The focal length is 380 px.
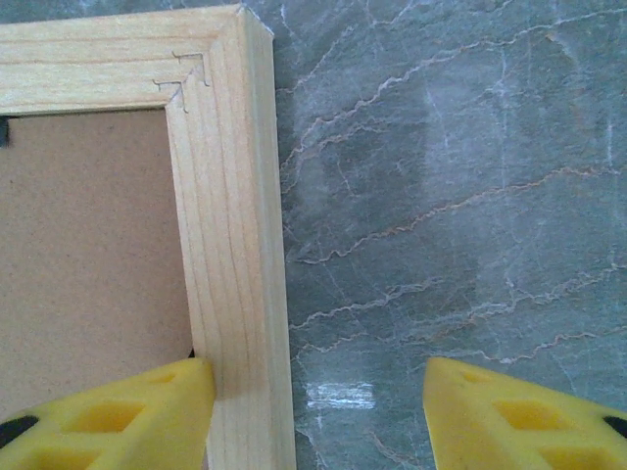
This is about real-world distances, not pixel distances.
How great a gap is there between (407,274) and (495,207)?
3.0 cm

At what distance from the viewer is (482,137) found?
0.320ft

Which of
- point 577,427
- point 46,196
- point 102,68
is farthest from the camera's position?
point 46,196

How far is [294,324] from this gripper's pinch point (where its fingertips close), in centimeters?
2.5

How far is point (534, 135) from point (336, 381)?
8.9cm

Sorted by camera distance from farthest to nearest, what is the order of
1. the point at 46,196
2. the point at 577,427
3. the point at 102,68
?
the point at 46,196, the point at 102,68, the point at 577,427

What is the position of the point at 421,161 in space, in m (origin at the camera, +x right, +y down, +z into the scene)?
(0.027, -0.019, 0.101)

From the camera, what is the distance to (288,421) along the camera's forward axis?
0.111m

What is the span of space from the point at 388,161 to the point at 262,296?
0.158ft

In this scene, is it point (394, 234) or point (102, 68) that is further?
point (394, 234)

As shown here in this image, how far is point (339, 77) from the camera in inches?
3.88

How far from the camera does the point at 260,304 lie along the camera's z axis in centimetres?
8.8

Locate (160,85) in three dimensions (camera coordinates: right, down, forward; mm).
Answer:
(-34, -31, 82)

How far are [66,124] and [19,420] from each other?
71 mm

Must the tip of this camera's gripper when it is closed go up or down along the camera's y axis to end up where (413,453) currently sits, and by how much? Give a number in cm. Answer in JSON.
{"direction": "down", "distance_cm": 3.6}

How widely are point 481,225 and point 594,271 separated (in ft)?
0.107

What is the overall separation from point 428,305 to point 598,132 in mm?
61

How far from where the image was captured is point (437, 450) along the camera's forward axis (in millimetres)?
85

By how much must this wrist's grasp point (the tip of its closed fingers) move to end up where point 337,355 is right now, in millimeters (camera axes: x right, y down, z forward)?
(6, 3, 23)

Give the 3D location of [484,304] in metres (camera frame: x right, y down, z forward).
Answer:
(0.047, 0.020, 0.107)

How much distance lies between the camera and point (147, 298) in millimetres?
109

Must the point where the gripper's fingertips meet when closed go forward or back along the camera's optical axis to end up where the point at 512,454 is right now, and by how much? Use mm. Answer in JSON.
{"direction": "back", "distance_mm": 38}

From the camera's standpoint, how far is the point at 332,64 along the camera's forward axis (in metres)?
0.098

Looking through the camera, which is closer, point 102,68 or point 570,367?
point 102,68

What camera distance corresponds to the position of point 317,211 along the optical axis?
0.107m

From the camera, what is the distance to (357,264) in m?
0.109
